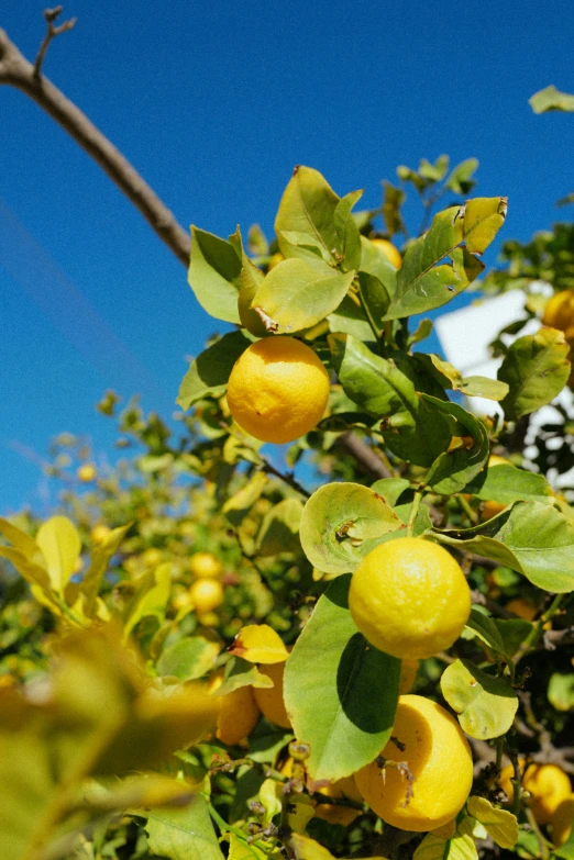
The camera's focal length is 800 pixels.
Operator: How far into the scene is the yellowish leaf at [260, 645], counting from the camera?
Robot: Approx. 499mm.
Operator: How far into the scene is the green leaf at [339, 690], counting from the camera?
Robot: Approx. 402mm.
Operator: How far into the scene is the ripe lemon at [427, 768], counting from the camera?
Robot: Approx. 415mm.
Operator: How far into the scene is the spot at pixel [337, 685], counting from the camera?
Robot: Approx. 403mm.
Operator: How far into the scene is the spot at pixel [203, 370], counting from the camera?
Robot: Approx. 528mm.
